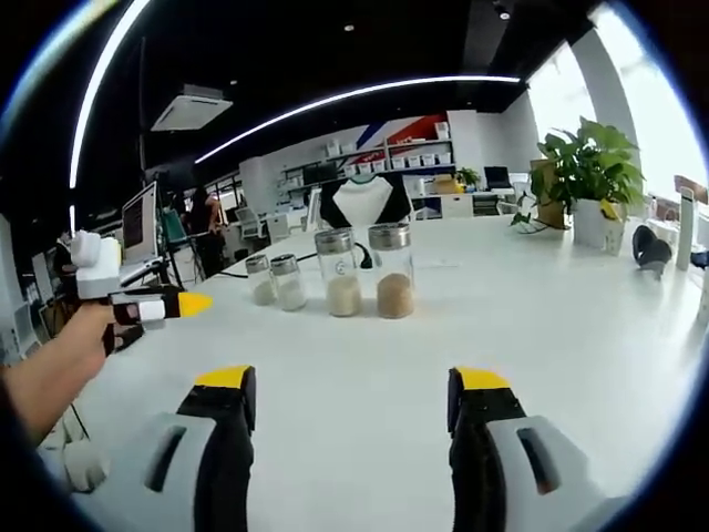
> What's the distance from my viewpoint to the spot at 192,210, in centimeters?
189.0 cm from the camera.
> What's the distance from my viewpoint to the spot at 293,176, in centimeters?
544.3 cm from the camera.
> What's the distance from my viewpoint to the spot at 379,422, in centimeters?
16.2 cm from the camera.
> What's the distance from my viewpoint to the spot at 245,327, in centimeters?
35.1 cm from the camera.
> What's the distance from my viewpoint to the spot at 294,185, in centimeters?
547.0 cm from the camera.
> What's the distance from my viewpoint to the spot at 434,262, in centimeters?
49.9 cm from the camera.
